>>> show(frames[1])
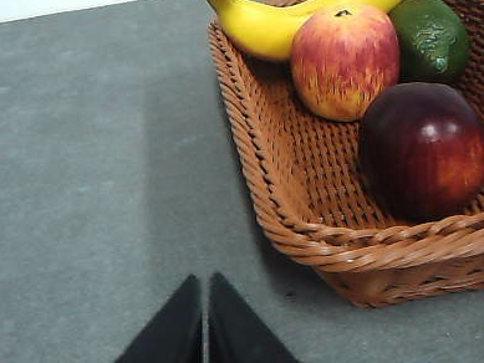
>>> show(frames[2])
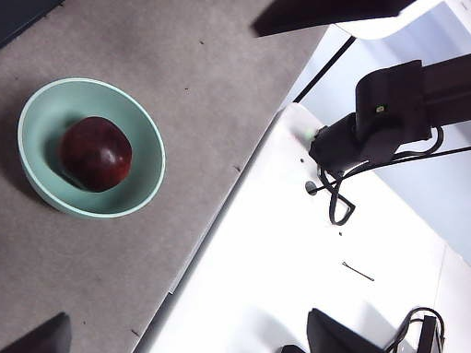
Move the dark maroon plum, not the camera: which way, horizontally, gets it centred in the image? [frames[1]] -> Left
